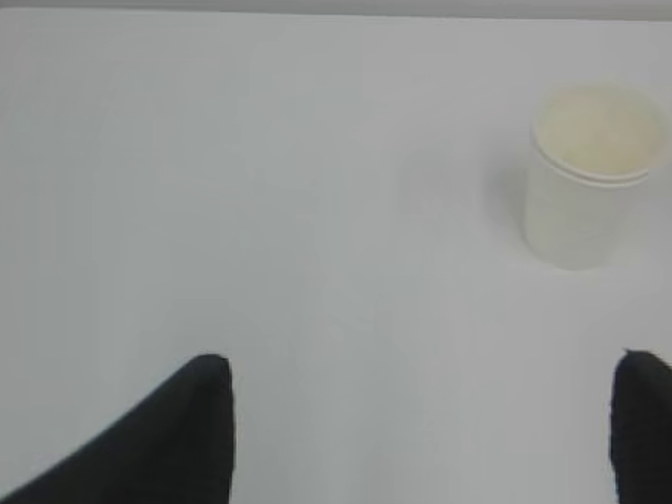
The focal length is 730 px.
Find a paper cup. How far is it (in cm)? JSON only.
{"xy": [599, 136], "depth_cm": 40.9}
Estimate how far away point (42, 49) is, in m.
0.545
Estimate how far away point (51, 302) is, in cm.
39.8
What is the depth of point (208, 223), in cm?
43.9
